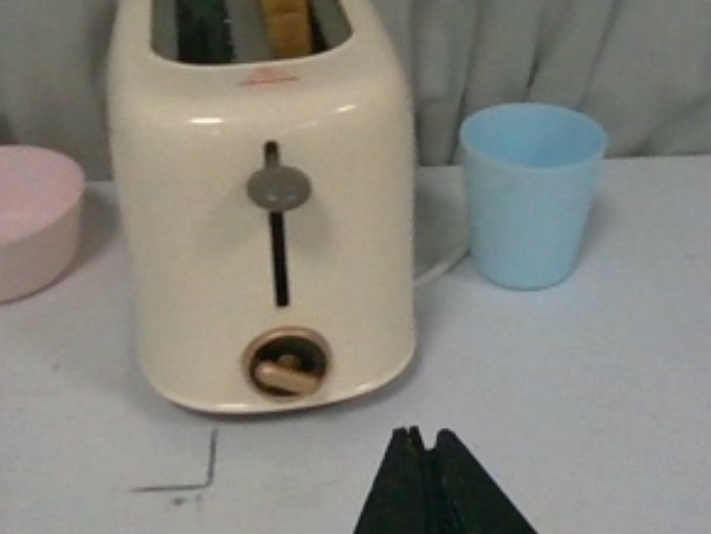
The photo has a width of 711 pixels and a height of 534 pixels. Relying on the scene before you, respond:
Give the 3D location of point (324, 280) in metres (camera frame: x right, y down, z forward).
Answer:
(-0.013, 0.006, 0.415)

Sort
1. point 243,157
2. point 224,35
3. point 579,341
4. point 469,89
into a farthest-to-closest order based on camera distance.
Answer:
point 469,89 → point 579,341 → point 224,35 → point 243,157

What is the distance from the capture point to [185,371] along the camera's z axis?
434mm

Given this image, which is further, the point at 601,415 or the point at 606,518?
the point at 601,415

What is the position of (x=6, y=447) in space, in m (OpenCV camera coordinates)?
(-0.160, 0.082, 0.441)

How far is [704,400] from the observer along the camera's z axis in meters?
0.477

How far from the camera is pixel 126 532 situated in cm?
40.0

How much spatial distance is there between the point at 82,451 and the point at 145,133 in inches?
5.97

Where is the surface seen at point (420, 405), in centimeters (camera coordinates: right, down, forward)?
(3.0, 6.5, 46.8)

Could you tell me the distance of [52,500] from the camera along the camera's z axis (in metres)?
0.413

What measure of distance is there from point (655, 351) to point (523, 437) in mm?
100

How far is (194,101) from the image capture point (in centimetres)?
38.3

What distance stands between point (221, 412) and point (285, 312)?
0.070 meters

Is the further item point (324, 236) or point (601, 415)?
point (601, 415)

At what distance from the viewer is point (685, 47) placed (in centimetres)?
59.9

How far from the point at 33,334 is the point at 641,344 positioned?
317mm

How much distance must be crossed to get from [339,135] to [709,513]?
0.221 metres

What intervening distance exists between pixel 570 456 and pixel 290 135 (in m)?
0.191

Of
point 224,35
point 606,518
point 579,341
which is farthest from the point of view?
point 579,341

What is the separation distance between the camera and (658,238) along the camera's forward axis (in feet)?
1.961

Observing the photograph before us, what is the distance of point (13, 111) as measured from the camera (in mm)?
592

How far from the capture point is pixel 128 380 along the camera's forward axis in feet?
1.569

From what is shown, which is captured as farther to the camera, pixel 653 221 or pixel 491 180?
pixel 653 221
